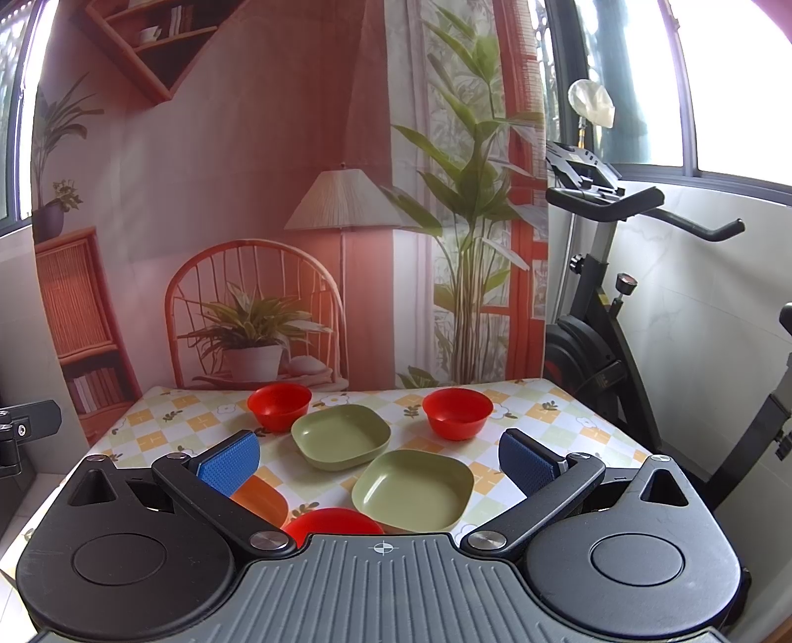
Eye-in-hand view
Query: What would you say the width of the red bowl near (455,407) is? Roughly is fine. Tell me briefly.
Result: 0.11 m, roughly.
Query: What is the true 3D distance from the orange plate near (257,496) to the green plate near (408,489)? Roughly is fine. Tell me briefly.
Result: Estimated: 0.21 m.
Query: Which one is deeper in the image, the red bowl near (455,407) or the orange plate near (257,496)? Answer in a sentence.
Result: The red bowl, it's more distant.
